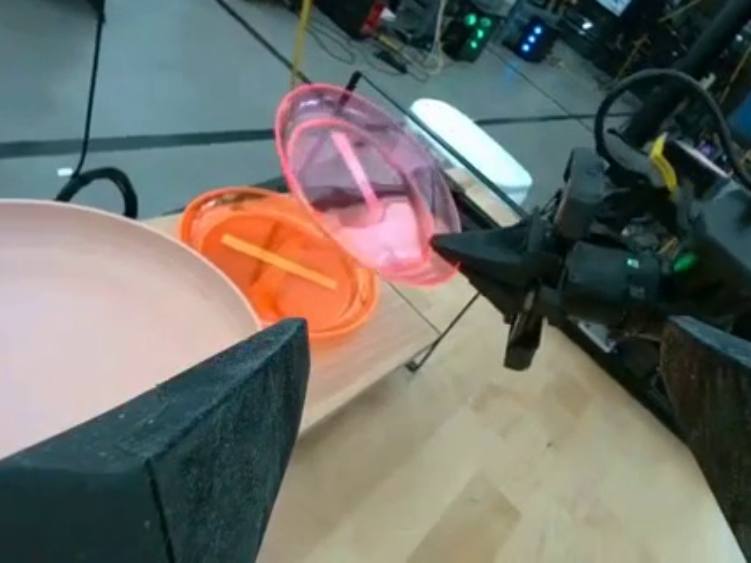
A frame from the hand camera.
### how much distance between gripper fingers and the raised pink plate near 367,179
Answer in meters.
0.291 m

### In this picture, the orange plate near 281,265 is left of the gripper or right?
left

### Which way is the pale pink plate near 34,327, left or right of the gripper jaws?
left

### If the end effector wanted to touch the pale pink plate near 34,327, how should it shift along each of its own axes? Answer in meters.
0.210 m to the left, 0.073 m down, 0.150 m forward

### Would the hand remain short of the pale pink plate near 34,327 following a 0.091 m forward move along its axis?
yep

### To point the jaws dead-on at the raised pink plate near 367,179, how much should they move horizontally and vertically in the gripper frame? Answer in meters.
0.060 m to the left, 0.030 m down

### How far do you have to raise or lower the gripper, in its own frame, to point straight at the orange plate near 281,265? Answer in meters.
0.104 m down

